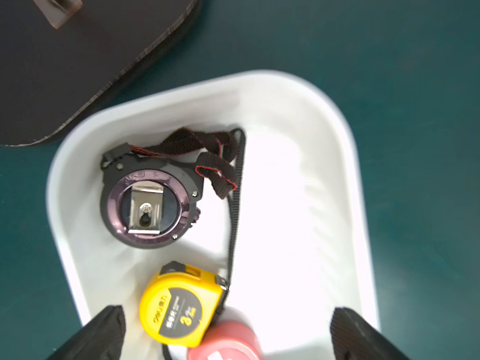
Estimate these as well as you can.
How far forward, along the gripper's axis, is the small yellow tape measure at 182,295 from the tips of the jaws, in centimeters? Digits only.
5.6

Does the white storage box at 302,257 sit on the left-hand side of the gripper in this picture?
No

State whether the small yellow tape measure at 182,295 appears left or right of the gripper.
left

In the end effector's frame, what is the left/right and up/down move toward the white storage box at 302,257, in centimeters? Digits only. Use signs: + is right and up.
6.0, -4.3

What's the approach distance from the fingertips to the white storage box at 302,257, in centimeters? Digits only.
8.3

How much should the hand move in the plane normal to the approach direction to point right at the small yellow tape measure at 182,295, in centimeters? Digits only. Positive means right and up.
-3.4, -5.1

